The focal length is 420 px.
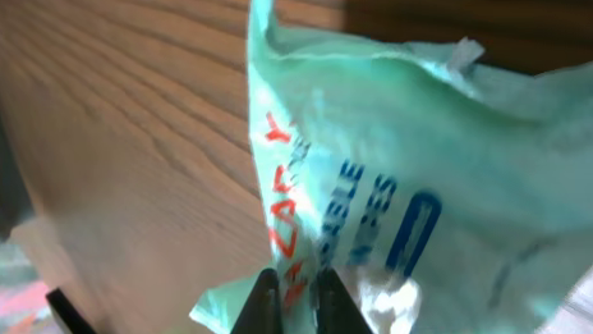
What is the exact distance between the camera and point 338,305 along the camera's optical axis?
7.4 cm

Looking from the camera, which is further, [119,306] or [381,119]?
[119,306]

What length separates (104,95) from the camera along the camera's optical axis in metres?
0.217

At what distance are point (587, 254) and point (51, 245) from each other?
1.847ft

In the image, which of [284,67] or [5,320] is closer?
[284,67]

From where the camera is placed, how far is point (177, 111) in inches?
6.74

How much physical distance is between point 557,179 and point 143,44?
0.502ft

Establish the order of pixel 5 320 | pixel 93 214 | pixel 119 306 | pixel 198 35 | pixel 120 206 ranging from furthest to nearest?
pixel 5 320, pixel 119 306, pixel 93 214, pixel 120 206, pixel 198 35

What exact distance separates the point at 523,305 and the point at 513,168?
3.2 centimetres

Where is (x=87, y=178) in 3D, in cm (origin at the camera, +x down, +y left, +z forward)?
(0.8, 15.1, 29.6)

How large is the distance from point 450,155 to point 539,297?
0.117 feet

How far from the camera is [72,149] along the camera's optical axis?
0.966 ft

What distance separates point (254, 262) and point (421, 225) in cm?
9.8

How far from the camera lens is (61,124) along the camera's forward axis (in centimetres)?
28.9

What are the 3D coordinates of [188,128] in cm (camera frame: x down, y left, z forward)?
(-1.6, 4.5, 17.1)

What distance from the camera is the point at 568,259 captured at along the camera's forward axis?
0.084 metres

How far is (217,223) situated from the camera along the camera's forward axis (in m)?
0.187

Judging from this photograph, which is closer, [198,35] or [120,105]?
[198,35]

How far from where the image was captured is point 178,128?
177 mm

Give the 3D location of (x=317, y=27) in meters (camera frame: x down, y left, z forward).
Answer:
(-0.036, -0.005, 0.106)

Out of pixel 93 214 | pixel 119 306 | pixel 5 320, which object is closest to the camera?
pixel 93 214

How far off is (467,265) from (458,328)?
0.017 metres

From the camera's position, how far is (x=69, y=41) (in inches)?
8.66
